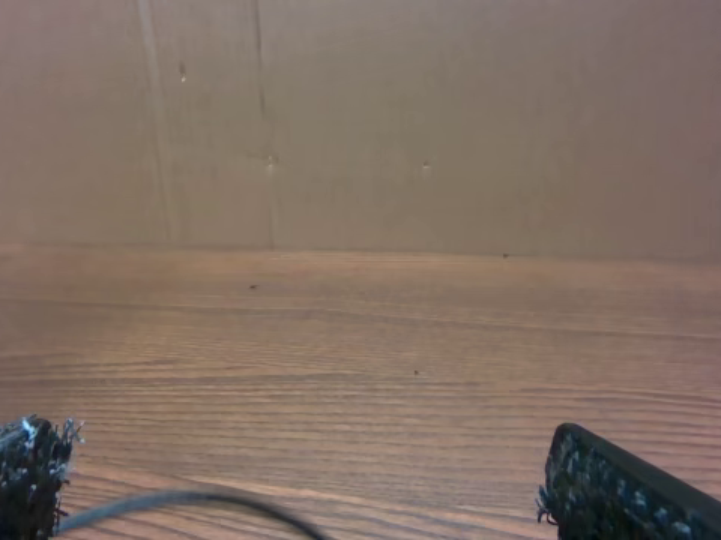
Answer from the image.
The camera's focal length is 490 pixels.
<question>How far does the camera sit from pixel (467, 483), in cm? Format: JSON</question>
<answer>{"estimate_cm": 31.1}</answer>
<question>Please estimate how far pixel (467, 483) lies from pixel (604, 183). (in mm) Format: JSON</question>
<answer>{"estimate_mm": 411}</answer>
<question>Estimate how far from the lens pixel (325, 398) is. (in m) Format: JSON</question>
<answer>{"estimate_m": 0.380}</answer>
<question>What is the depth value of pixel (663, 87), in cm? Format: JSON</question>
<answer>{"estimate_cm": 53.5}</answer>
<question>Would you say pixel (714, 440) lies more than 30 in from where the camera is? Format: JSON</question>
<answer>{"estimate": false}</answer>
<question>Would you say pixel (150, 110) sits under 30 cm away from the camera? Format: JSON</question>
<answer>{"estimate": false}</answer>
